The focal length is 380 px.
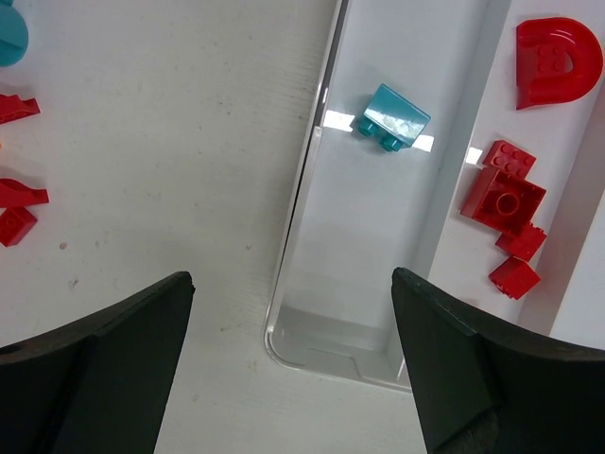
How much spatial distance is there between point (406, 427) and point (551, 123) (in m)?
0.230

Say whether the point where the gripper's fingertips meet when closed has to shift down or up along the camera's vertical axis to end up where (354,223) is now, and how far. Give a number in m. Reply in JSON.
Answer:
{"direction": "up", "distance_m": 0.023}

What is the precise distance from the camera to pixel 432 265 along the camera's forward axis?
0.226m

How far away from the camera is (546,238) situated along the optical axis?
23.8cm

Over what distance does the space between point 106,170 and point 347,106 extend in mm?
161

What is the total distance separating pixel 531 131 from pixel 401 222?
0.315 feet

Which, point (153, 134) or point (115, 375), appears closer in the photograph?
point (115, 375)

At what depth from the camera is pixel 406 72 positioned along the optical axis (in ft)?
0.727

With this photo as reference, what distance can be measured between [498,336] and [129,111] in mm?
240

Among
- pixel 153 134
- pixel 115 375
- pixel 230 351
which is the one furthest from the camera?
pixel 230 351

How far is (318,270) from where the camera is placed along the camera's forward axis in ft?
0.803

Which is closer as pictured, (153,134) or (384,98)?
(384,98)

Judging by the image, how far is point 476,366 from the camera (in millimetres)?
76

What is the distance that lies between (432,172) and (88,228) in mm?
230

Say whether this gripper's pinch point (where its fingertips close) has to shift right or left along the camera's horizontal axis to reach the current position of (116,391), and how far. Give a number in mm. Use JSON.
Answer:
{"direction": "left", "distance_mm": 40}

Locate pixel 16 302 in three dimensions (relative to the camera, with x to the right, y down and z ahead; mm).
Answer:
(-206, 52, 264)

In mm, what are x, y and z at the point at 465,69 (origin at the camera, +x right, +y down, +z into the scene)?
(96, -95, 220)

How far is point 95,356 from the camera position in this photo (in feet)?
0.266

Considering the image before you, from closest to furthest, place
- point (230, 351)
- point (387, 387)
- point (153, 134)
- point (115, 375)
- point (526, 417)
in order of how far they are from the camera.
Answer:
point (526, 417)
point (115, 375)
point (387, 387)
point (153, 134)
point (230, 351)

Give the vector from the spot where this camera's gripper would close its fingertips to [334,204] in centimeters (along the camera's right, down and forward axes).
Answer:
(2.4, -3.5, 8.8)

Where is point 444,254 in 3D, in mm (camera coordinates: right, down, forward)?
(91, 16, 241)

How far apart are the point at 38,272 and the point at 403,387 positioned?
0.840 ft

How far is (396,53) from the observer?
22.0 cm

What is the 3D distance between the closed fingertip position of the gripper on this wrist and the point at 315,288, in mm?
100

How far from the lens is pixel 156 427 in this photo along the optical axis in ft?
0.372

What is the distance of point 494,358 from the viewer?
0.227 ft
